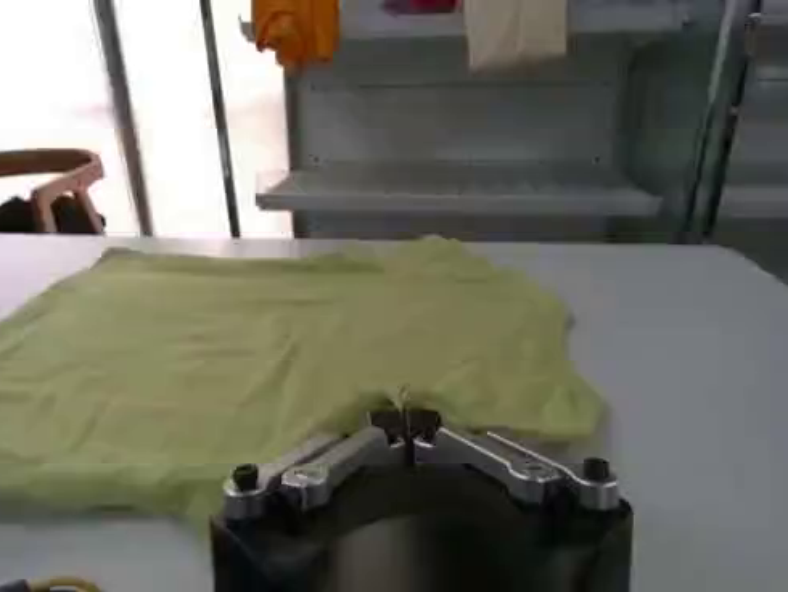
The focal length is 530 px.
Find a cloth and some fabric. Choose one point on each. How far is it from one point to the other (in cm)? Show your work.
Cloth: at (515, 28), depth ≈ 104.4 cm
Fabric: at (296, 24), depth ≈ 108.2 cm
Offset across the image ≈ 43.9 cm
Depth offset = 108.2 - 104.4 = 3.8 cm
Straight-line distance = √(offset across the image² + depth offset²) = √(43.9² + 3.8²) = 44.1 cm
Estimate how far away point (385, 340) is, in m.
0.44
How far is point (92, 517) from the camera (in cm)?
27.3
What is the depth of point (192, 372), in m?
0.40
